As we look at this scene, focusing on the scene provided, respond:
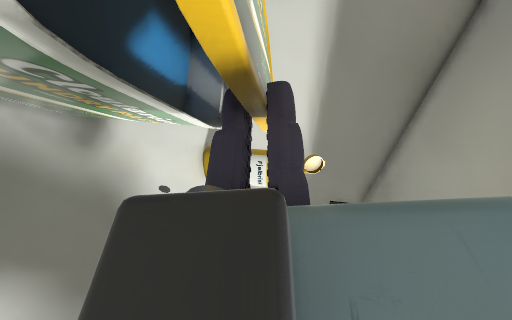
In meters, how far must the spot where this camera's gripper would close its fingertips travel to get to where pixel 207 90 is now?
0.096

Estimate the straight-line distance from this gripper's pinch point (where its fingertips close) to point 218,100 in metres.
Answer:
0.088

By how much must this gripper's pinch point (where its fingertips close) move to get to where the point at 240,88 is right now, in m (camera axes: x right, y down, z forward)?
(-0.003, 0.008, -0.041)

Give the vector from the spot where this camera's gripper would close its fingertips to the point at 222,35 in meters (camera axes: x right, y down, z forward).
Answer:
(-0.004, 0.006, -0.067)

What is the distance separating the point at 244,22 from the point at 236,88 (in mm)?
19

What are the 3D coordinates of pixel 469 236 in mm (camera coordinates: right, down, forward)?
(45, 16, 48)

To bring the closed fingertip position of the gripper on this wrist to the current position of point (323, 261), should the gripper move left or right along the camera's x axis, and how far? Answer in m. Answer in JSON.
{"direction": "right", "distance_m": 0.017}

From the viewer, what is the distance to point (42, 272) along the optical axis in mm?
164

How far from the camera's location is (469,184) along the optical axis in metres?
0.332

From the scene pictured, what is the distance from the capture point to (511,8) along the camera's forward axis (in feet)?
0.939

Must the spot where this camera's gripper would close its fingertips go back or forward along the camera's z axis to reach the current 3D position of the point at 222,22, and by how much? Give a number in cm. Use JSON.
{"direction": "back", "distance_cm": 7.1}

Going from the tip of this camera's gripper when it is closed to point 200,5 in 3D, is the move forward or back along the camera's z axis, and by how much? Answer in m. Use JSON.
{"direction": "back", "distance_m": 0.074}

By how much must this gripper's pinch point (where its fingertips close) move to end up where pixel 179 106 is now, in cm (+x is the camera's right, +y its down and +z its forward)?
(-6.2, -1.3, 7.6)

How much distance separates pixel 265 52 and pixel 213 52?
4.28 inches

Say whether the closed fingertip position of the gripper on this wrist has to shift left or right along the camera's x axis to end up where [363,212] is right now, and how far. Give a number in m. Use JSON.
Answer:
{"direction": "right", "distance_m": 0.028}

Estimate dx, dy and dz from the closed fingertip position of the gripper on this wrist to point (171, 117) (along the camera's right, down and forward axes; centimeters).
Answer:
(-4.7, 0.7, 1.9)

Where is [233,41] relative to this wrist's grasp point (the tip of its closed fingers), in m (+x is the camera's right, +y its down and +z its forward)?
(-0.002, 0.006, -0.065)

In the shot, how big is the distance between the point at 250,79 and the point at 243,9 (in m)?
0.021

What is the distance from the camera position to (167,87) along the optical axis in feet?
0.560

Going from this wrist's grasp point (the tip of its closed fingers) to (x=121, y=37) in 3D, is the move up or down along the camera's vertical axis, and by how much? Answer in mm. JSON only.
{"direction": "up", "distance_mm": 35}
